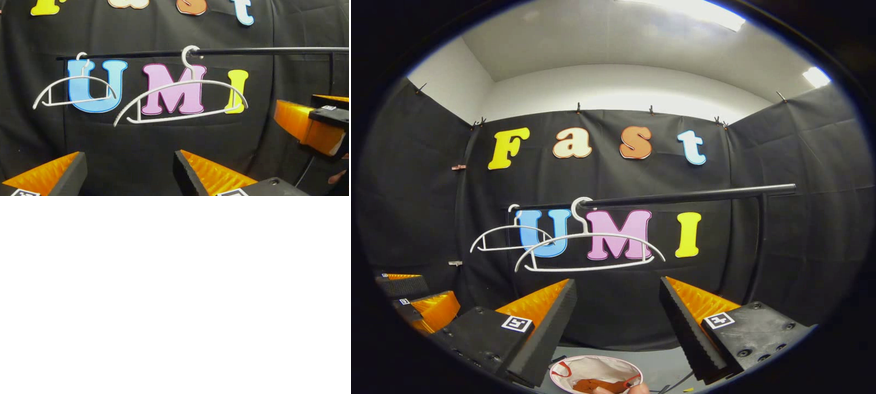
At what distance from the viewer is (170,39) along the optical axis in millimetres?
895

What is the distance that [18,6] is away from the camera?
634mm

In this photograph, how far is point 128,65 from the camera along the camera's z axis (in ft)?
2.812

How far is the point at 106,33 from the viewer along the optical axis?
31.94 inches

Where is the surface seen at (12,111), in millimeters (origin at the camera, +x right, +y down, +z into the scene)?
(-844, 134, 713)

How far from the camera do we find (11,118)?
71.5cm

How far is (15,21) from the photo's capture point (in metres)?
0.646

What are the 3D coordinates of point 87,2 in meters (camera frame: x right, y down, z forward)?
(-0.435, -0.556, 0.754)

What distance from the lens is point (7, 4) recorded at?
603 mm

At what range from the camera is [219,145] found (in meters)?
1.042

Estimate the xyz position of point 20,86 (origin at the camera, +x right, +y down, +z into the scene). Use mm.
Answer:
(-783, -32, 713)

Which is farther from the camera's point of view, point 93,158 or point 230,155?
point 230,155

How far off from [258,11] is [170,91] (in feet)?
2.766

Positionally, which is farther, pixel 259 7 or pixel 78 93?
pixel 259 7

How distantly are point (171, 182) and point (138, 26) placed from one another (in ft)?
3.284

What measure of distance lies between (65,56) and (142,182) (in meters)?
0.884

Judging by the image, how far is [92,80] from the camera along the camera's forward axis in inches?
32.39

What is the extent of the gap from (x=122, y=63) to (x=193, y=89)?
384 millimetres

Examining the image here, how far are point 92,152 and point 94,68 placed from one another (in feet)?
1.617

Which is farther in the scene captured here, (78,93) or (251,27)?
(251,27)

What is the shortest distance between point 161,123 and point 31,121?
0.688 meters
